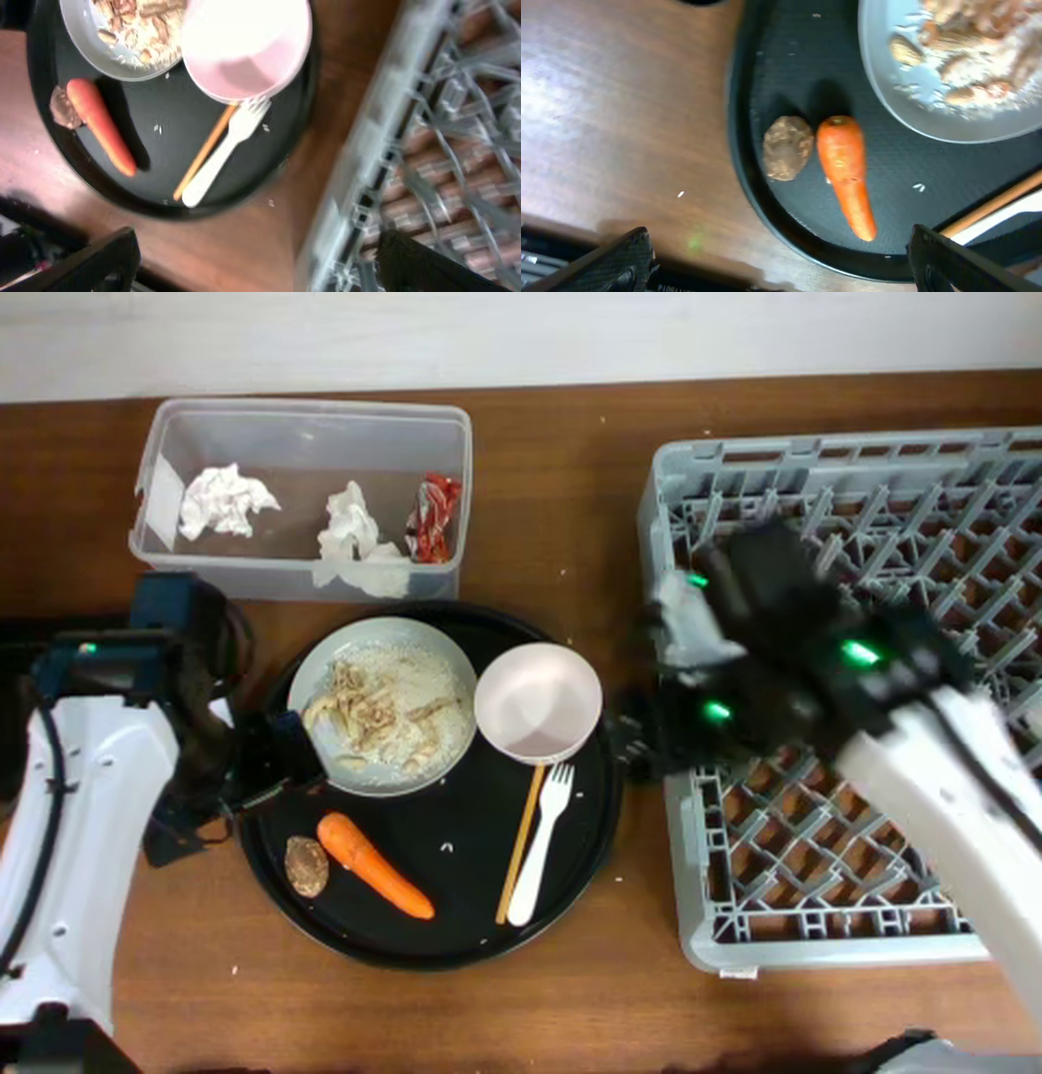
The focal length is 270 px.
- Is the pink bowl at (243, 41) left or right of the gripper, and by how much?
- Lining my fingers up with the pink bowl at (243, 41) takes a sideways move of 1.5 centimetres to the left.
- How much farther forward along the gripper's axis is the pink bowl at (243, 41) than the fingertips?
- The forward offset of the pink bowl at (243, 41) from the gripper's fingertips along the tool axis is 19.7 centimetres.
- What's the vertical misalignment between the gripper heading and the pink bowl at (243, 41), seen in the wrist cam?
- To line the gripper up with the pink bowl at (243, 41) in its own frame, it must move 5.8 centimetres up.
